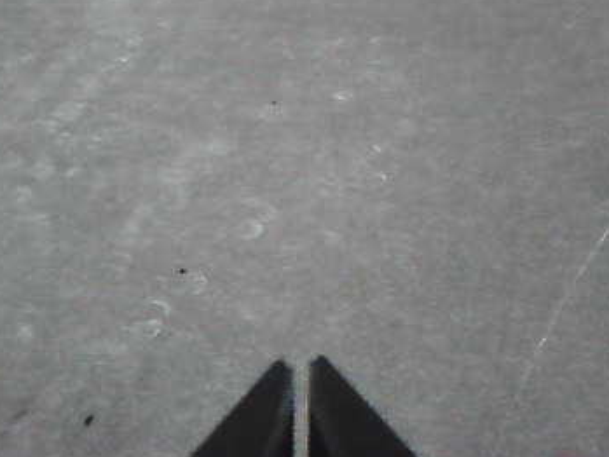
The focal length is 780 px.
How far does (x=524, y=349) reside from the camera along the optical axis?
0.953ft

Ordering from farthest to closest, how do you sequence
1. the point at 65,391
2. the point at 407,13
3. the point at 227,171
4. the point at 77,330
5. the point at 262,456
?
the point at 407,13, the point at 227,171, the point at 77,330, the point at 65,391, the point at 262,456

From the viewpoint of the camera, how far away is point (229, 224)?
0.36 metres

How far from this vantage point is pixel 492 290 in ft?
1.04

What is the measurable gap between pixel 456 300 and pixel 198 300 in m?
0.10

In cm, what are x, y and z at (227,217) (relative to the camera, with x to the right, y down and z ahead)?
(-3.6, -0.5, 36.4)

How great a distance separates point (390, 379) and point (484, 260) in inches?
3.15

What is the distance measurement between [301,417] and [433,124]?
21.5 centimetres

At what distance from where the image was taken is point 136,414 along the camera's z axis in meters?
0.27

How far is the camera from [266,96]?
0.47 m

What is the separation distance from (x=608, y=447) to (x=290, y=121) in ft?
0.81

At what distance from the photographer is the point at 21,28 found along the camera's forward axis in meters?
0.56

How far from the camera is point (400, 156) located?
1.323 feet

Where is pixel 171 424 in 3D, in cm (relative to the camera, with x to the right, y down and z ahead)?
(-4.5, 6.6, 26.7)

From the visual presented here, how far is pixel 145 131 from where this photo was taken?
0.43 m

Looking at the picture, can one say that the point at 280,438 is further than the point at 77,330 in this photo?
No
